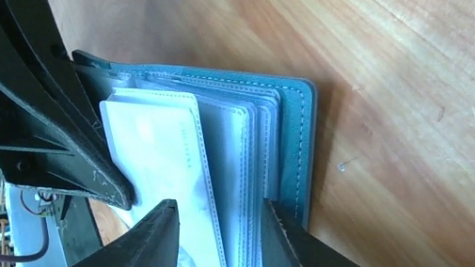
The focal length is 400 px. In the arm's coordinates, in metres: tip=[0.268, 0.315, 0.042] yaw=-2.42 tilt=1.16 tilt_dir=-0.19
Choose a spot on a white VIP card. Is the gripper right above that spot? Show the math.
White VIP card: at (154, 139)
Where the gripper would land: (204, 208)
Gap right in the picture ~ -0.015 m
Gap up in the picture ~ 0.025 m
Picture right, in the arm's axes = (cos(yaw), sin(yaw)) = (cos(-2.42), sin(-2.42)) = (-0.751, -0.661)
Picture up, in the arm's axes = (-sin(yaw), cos(yaw)) = (0.661, -0.751)
Move = gap right * picture right + gap up * picture up = -0.015 * (-0.751, -0.661) + 0.025 * (0.661, -0.751) = (0.028, -0.009) m
New position = tip + move = (0.268, 0.315) + (0.028, -0.009) = (0.296, 0.306) m
Length of the move = sqrt(0.028**2 + (-0.009)**2) = 0.029 m
Lined up (within 0.02 m)? 0.029 >= 0.02, so no
